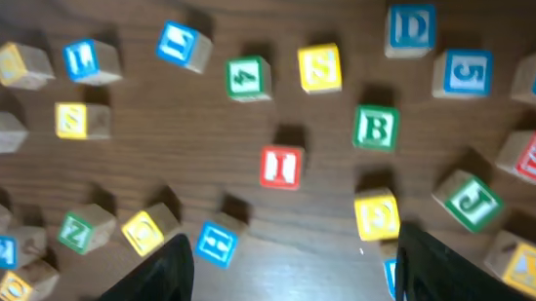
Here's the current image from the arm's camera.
Q: Hauling the yellow cube at pixel <318, 57> over to the yellow block at pixel <535, 269>, which side of the yellow cube at pixel <318, 57> is the trailing side, left or right?
A: left
Q: Coming at the yellow cube at pixel <318, 57> from the same side as the yellow block at pixel <535, 269>: is that the left or right in the camera image?
A: right
Q: Which is safer from a crop that removes the bottom part of the photo, the yellow block at pixel <535, 269> or the yellow cube at pixel <318, 57>?
A: the yellow cube
